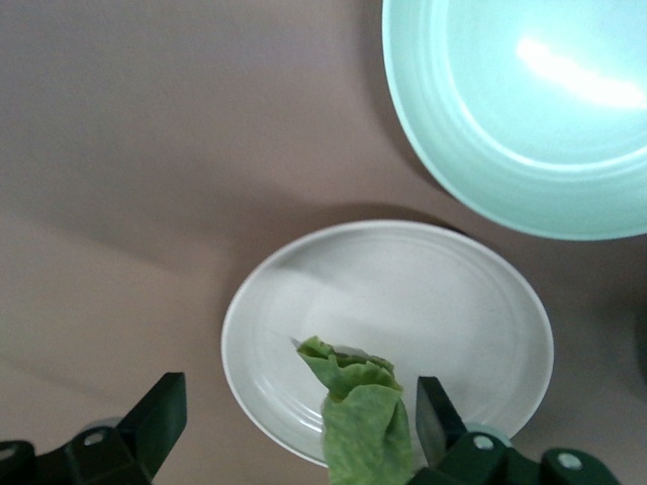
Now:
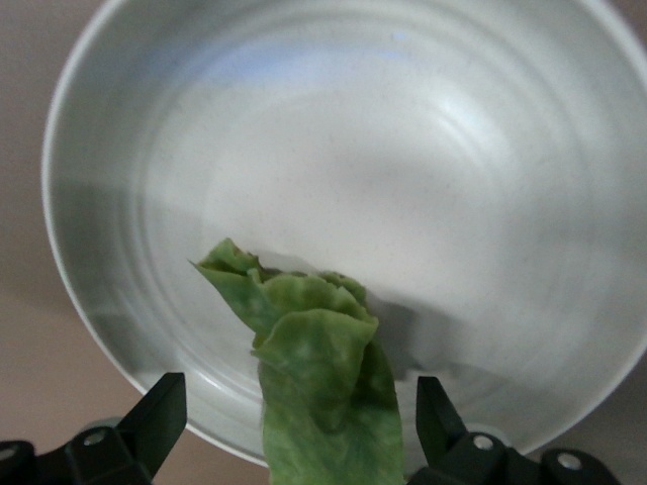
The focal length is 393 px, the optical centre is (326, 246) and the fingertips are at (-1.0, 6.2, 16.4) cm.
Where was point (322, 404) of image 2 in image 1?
[370, 432]
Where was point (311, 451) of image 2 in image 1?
[358, 457]
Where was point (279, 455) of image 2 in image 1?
[335, 460]
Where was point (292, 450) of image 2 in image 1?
[343, 456]
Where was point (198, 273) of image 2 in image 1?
[296, 354]
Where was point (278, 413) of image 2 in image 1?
[334, 435]
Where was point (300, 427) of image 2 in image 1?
[349, 443]
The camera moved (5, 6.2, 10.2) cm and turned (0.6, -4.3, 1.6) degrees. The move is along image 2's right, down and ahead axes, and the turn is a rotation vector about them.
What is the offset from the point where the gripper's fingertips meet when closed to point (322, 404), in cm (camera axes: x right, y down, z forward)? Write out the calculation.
Same point in image 1: (370, 432)
Lens distortion: small
Without the rotation = (370, 432) rotated by (-0.6, 4.3, -1.6) degrees = (406, 438)
Disparity in x = 406 − 322 = 84 px
Pixels from centre = 406 − 326 = 80 px
Depth = (focal length × move right − pixels from centre × move ahead) / disparity = (393 × 5 − 80 × 10.2) / 84 = (1965 − 816) / 84 = 1149 / 84 = 13.7 cm
Right of the camera = (x − centre x) × depth / focal length = (322 − 326) × 13.7 / 393 = -0.1 cm
Down from the camera = (y − centre y) × depth / focal length = (404 − 246) × 13.7 / 393 = 5.5 cm
From the fingertips = (right, down, depth) − fingertips = (-0.1, 5.5, 13.7) − (-1.0, 6.2, 16.4) = (0.9, -0.7, -2.7) cm
If I closed now, would that point be between the fingertips? maybe
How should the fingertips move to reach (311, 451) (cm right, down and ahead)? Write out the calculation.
Same point in image 1: (358, 457)
Lens distortion: small
Without the rotation = (358, 457) rotated by (-0.6, 4.3, -1.6) degrees = (394, 463)
Disparity in x = 394 − 311 = 83 px
Pixels from centre = 394 − 326 = 68 px
Depth = (focal length × move right − pixels from centre × move ahead) / disparity = (393 × 5 − 68 × 10.2) / 83 = (1965 − 693.6) / 83 = 1271.4 / 83 = 15.3 cm
Right of the camera = (x − centre x) × depth / focal length = (311 − 326) × 15.3 / 393 = -0.6 cm
Down from the camera = (y − centre y) × depth / focal length = (451 − 246) × 15.3 / 393 = 8.0 cm
From the fingertips = (right, down, depth) − fingertips = (-0.6, 8.0, 15.3) − (-1.0, 6.2, 16.4) = (0.4, 1.8, -1.1) cm
If I closed now, would that point be between the fingertips? maybe
